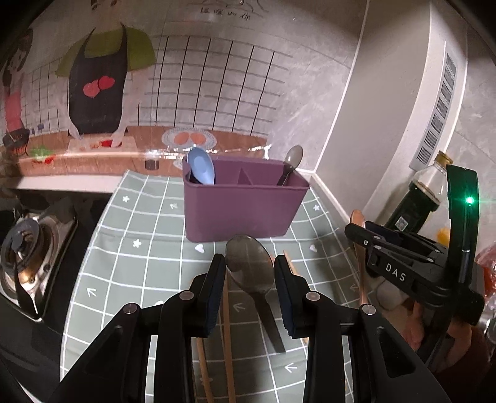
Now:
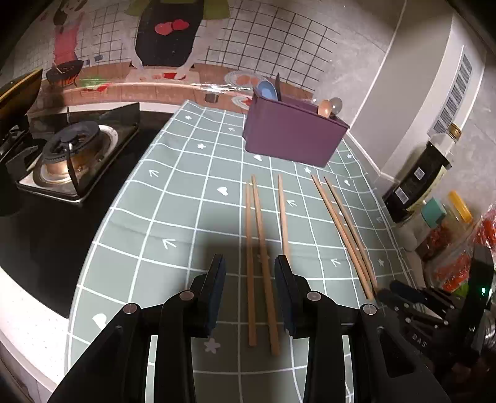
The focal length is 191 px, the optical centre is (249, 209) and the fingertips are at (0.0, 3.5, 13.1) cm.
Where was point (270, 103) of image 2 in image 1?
[203, 189]
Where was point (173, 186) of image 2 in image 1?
[111, 306]
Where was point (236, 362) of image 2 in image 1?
out of view
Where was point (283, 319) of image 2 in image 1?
out of view
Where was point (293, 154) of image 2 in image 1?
[243, 229]
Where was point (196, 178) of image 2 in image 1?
[132, 291]
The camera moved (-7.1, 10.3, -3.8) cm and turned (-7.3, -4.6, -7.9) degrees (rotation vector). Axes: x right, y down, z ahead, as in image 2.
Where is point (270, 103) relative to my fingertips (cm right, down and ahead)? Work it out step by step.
Match in image 1: (203, 189)
Lens distortion: too large to triangulate
Depth ≈ 26.0 cm
Right of the camera ≈ 3.2 cm
Down from the camera ≈ -16.3 cm
Offset = (right, down, depth) - fingertips = (3.2, -16.3, 26.0) - (0.0, 3.5, 13.1) = (3.2, -19.8, 12.9) cm
Would closing now pinch that exact spot? no
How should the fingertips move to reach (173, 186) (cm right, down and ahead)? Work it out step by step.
Match in image 1: (111, 306)
Lens distortion: too large to triangulate
Depth ≈ 23.1 cm
Right of the camera ≈ -9.7 cm
Down from the camera ≈ -3.0 cm
Offset = (right, down, depth) - fingertips = (-9.7, -3.0, 23.1) - (0.0, 3.5, 13.1) = (-9.7, -6.5, 10.0) cm
Would closing now pinch that exact spot? no
